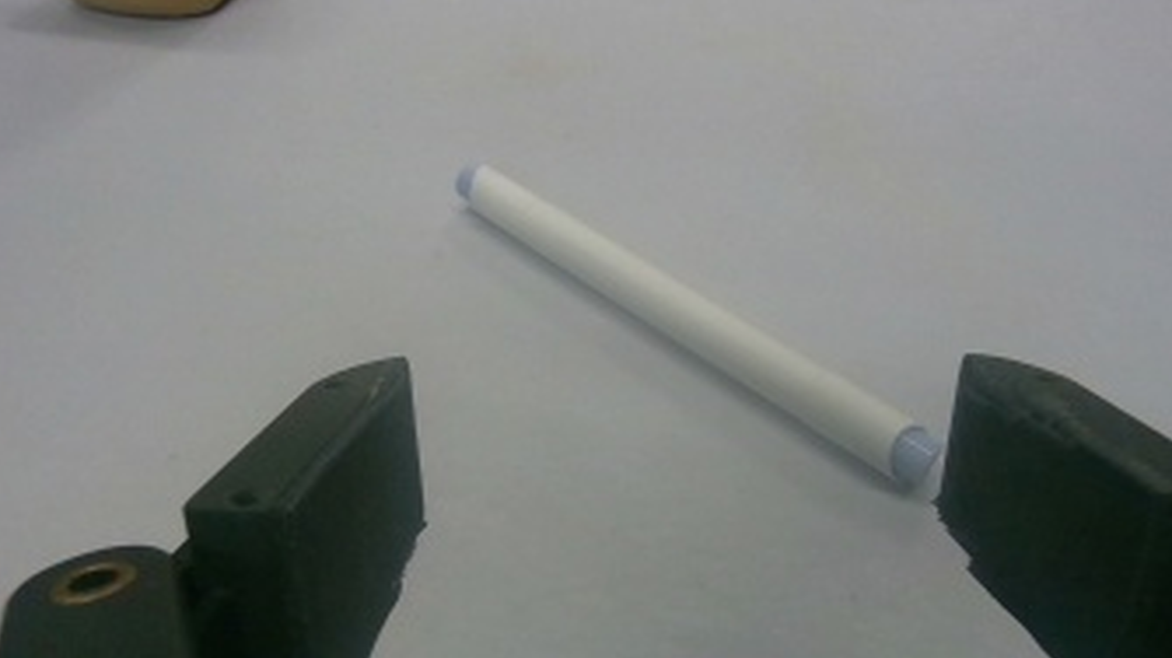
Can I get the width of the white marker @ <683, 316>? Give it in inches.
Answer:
0.5 inches.
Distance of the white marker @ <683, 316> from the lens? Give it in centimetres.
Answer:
18.0 centimetres.
